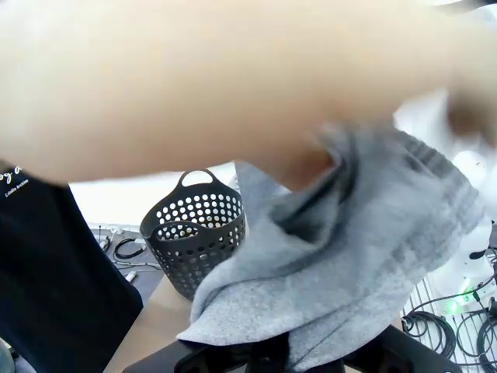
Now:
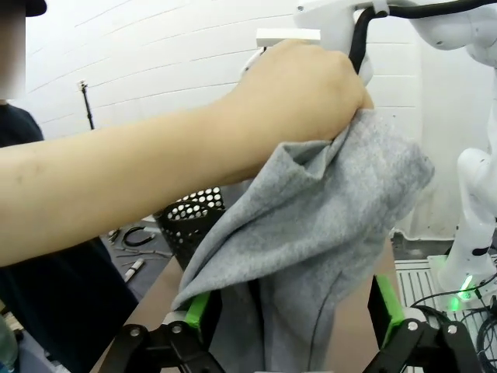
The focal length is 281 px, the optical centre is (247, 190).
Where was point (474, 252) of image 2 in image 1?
[471, 256]
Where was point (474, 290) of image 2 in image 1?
[471, 293]
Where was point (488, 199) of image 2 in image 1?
[485, 203]
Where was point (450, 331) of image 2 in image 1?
on the gripper
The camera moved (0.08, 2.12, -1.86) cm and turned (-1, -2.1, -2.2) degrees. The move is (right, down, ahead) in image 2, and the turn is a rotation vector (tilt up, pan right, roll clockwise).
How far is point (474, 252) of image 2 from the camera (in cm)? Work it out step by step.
In image 1: (471, 256)
Lens distortion: too large to triangulate
Depth by eye ≈ 53.7 cm
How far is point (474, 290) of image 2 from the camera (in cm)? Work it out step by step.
In image 1: (471, 293)
Lens distortion: too large to triangulate
Depth by eye ≈ 55.4 cm
